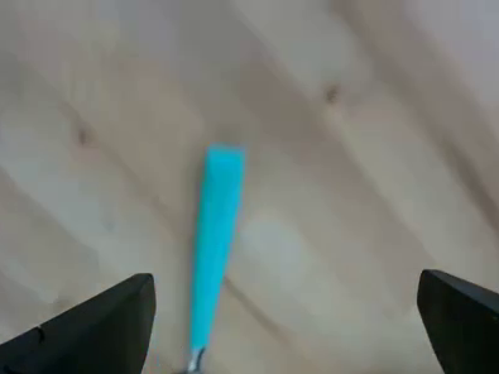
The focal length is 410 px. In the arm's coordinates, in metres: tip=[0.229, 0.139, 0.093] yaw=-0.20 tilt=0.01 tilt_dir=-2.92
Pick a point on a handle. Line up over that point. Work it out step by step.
Handle: pixel (219, 202)
Spot straight below the gripper: (281, 186)
Error right in the picture ≈ -0.031 m
Error up in the picture ≈ -0.004 m
Picture right, in the arm's axes = (cos(yaw), sin(yaw)) = (cos(-0.20), sin(-0.20)) = (0.980, -0.199)
Picture up, in the arm's axes = (-sin(yaw), cos(yaw)) = (0.199, 0.980)
Move = error right × picture right + error up × picture up = -0.031 × (0.980, -0.199) + (-0.004) × (0.199, 0.980) = (-0.031, 0.002) m
Target = tip + move = (0.229, 0.139) + (-0.031, 0.002) = (0.198, 0.141) m
Length of the move = √((-0.031)² + 0.002²) = 0.031 m
Lined up before the move (within 0.02 m)? 0.031 ≥ 0.02, so no
